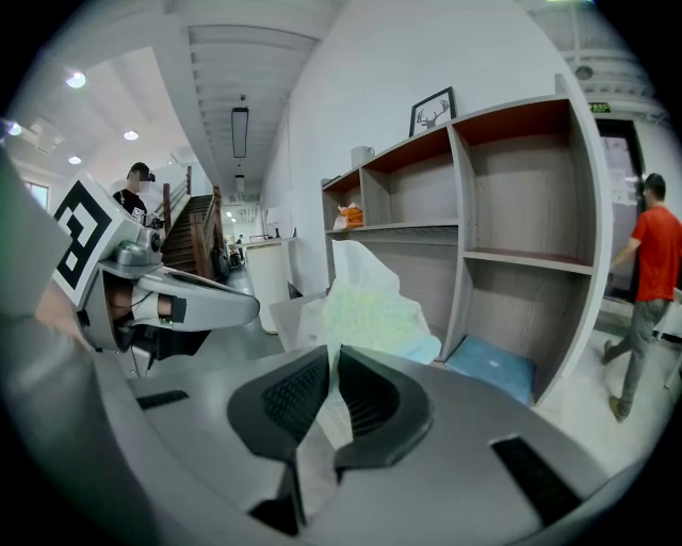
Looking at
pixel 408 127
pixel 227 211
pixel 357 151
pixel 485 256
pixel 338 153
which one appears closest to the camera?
pixel 485 256

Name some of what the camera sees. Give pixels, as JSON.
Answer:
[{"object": "pack", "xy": [368, 312]}]

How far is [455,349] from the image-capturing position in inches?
13.87

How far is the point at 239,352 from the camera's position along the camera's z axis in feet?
3.720

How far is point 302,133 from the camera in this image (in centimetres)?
116.8

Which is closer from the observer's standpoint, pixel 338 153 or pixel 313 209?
pixel 338 153

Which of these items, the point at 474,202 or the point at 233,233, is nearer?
the point at 474,202

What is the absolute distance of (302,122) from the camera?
1.138 m

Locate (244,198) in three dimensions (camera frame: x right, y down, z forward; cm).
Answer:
(-230.9, -171.2, 341.1)

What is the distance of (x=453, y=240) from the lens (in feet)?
1.296

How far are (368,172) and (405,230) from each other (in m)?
0.237

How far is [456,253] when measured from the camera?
0.395 metres

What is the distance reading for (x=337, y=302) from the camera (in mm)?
122

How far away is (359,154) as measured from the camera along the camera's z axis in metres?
0.515

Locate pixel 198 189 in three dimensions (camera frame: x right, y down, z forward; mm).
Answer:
(-3103, -1764, 2659)

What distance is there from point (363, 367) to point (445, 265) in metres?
0.470

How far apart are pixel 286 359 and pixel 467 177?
435 mm

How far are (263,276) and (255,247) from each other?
0.768 ft
